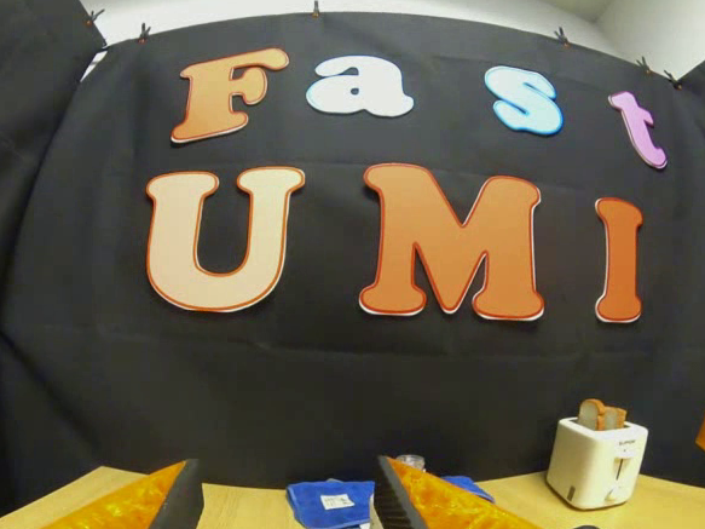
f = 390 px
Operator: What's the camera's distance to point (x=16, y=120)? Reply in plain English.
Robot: Estimated at 22.0 inches.
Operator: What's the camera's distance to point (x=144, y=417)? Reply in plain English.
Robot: Estimated at 22.0 inches.
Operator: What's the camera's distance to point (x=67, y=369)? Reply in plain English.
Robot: Estimated at 21.7 inches.
